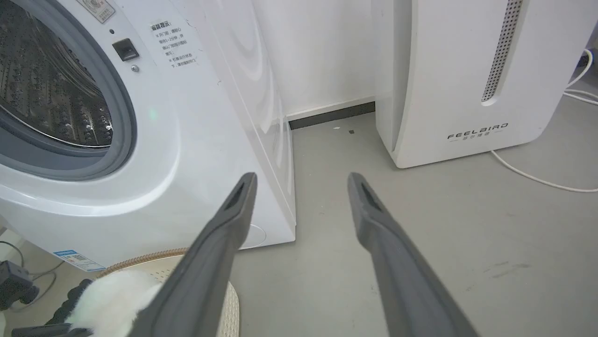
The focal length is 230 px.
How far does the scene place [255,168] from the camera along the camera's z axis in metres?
0.375

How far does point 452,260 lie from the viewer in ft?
1.475

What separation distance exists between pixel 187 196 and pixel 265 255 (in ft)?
0.831

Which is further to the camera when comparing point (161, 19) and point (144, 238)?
point (144, 238)

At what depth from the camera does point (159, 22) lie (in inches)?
9.22

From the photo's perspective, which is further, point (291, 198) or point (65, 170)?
point (291, 198)

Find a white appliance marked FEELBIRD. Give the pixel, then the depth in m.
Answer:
[467, 69], 0.429 m

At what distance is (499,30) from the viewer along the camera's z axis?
1.239ft

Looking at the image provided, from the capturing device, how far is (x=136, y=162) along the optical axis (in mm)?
383

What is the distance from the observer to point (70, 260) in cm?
57.3

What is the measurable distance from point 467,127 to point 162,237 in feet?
2.440

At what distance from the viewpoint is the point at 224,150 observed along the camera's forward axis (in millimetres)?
348

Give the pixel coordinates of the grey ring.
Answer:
(122, 107)

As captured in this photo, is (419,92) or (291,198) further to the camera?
(291,198)

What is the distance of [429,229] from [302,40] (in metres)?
0.640

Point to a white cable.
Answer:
[528, 175]

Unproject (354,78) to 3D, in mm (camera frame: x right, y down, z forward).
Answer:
(199, -307, 799)

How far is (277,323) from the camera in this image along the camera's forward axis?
44.7 cm

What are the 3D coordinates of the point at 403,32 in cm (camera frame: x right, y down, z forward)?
(20.0, -25.1, 42.4)

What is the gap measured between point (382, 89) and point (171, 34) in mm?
502
